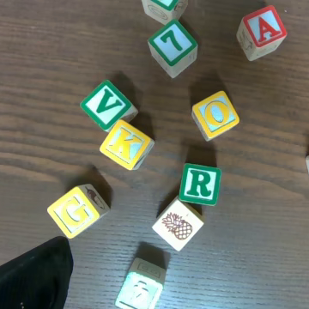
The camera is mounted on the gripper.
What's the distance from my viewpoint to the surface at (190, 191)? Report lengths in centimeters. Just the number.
21.8
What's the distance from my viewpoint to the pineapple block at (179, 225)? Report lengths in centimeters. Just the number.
21.8
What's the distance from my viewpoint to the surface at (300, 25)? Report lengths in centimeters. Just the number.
24.2
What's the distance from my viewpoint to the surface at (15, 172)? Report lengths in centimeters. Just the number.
26.7
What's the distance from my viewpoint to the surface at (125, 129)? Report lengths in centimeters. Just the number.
22.6
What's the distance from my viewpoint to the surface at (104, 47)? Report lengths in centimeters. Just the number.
26.3
